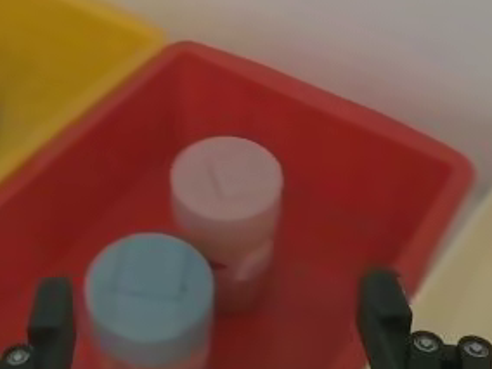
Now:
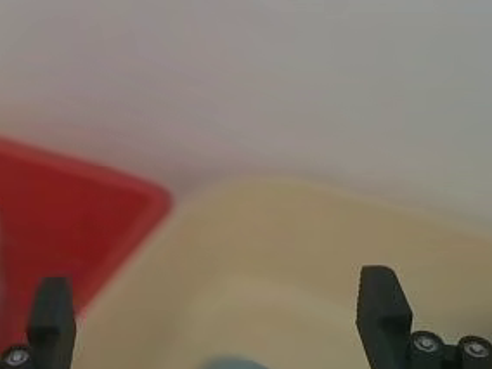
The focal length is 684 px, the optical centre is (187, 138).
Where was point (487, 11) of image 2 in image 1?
out of view
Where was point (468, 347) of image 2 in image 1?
on the gripper
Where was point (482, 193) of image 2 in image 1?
out of view
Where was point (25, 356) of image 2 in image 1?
on the gripper
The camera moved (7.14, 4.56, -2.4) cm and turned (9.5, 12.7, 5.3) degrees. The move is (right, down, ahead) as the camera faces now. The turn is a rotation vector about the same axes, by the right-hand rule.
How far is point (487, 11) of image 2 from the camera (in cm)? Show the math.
In image 1: out of view, so can't triangulate
Depth by eye ≈ 33.0 cm
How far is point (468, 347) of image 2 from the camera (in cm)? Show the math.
In image 1: it moves with the camera, so can't triangulate
Depth by eye ≈ 14.4 cm
